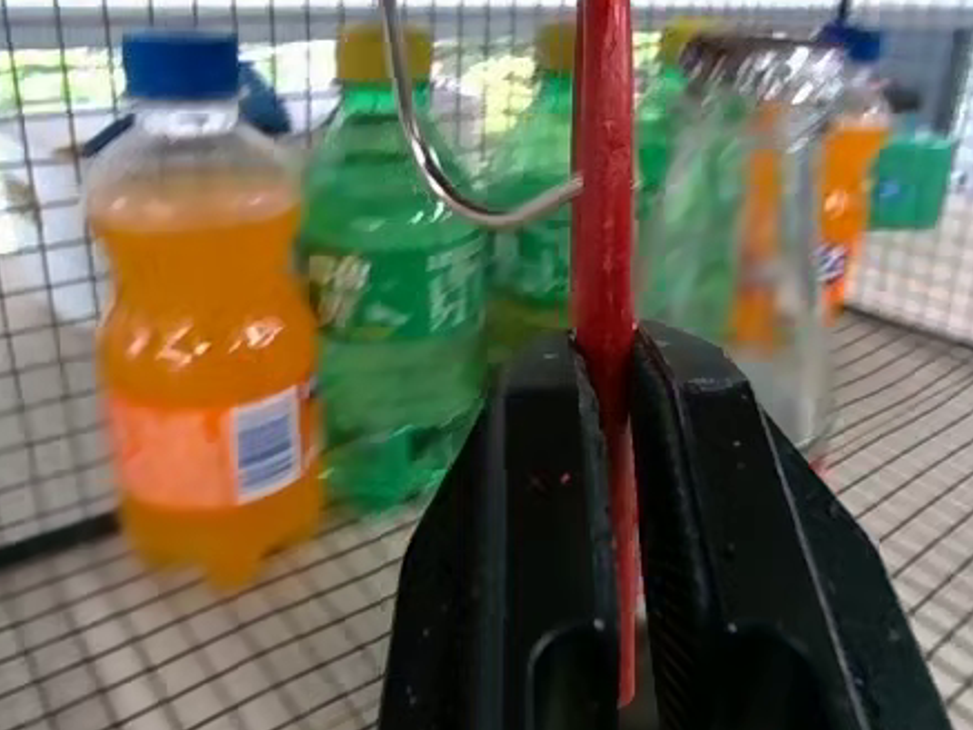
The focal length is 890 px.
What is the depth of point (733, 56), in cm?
15.4
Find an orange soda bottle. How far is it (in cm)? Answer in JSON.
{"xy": [194, 196], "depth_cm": 23.1}
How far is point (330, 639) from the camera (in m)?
0.253
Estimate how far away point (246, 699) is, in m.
0.233
